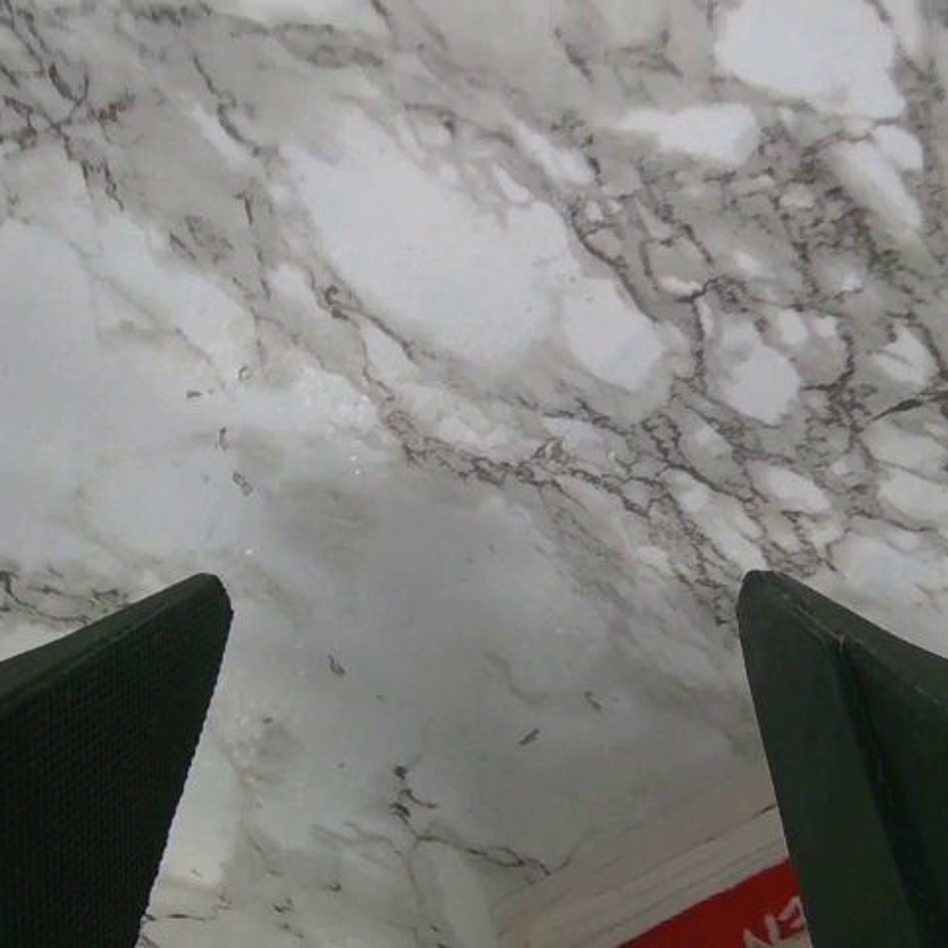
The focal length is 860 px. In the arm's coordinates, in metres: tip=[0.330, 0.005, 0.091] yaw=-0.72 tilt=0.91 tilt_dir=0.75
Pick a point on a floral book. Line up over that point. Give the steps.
Floral book: pixel (686, 887)
Where the gripper would land: (453, 562)
Error right in the picture: about 0.045 m
Error up in the picture: about -0.063 m
Picture right, in the arm's axes = (cos(yaw), sin(yaw)) = (cos(-0.72), sin(-0.72)) = (0.752, -0.659)
Picture up, in the arm's axes = (-sin(yaw), cos(yaw)) = (0.659, 0.752)
Move = error right * picture right + error up * picture up = 0.045 * (0.752, -0.659) + (-0.063) * (0.659, 0.752) = (-0.008, -0.077) m
Goal = tip + move = (0.330, 0.005) + (-0.008, -0.077) = (0.322, -0.072) m
Length of the move = sqrt((-0.008)^2 + (-0.077)^2) = 0.077 m
Lined up to begin with (within 0.02 m)? 0.077 >= 0.02, so no
